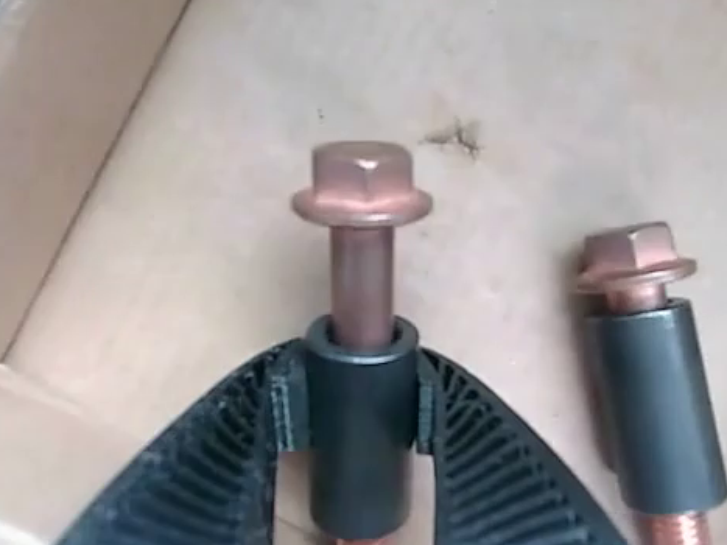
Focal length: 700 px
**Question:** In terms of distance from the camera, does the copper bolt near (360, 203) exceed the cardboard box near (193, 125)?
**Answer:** Nope

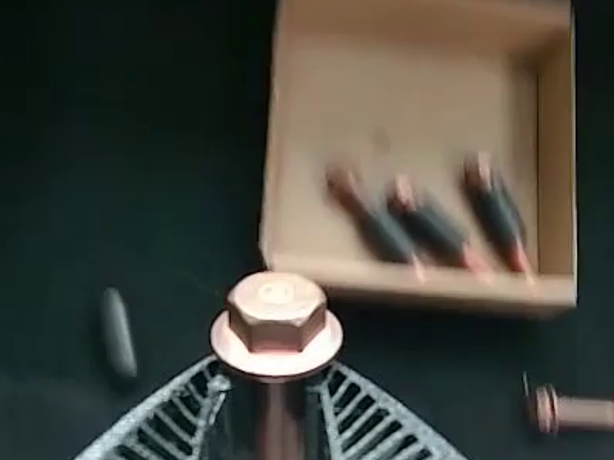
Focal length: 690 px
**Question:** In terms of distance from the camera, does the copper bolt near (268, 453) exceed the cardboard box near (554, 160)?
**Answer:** Nope

